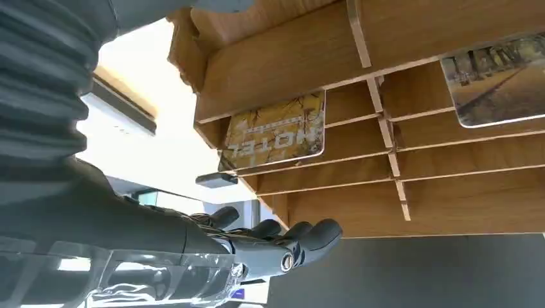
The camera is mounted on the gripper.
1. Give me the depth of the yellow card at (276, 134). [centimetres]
13.2 centimetres
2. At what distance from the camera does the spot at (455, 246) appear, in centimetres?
26.4 centimetres
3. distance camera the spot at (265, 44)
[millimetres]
162 millimetres
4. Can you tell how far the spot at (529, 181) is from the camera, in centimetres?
18.2 centimetres
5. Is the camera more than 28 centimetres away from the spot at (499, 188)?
No
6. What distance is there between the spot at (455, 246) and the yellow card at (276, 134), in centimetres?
23.8 centimetres
